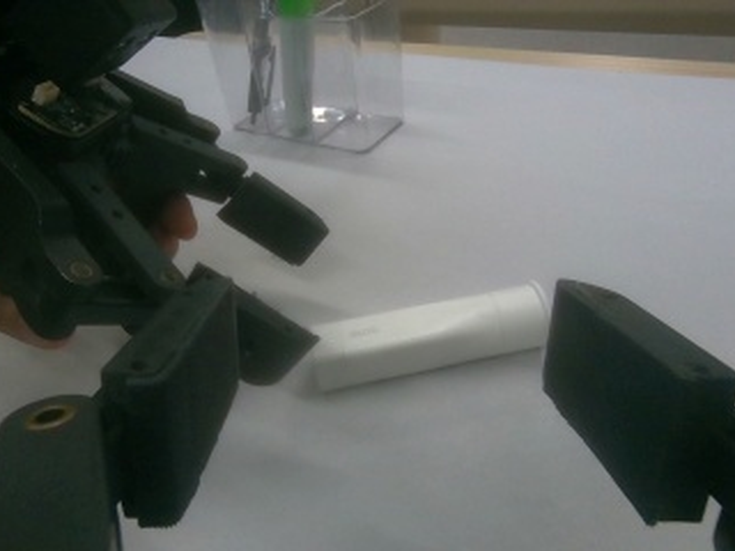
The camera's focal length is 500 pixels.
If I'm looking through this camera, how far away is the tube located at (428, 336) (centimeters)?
That's 18.3cm.
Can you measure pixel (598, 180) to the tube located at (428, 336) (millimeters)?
That's roughly 170mm.
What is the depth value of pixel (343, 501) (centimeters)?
Maybe 16.2cm.
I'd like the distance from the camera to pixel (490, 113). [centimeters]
36.8cm.
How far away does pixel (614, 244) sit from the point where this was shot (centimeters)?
The depth is 24.5cm.
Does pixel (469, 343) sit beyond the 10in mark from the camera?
No
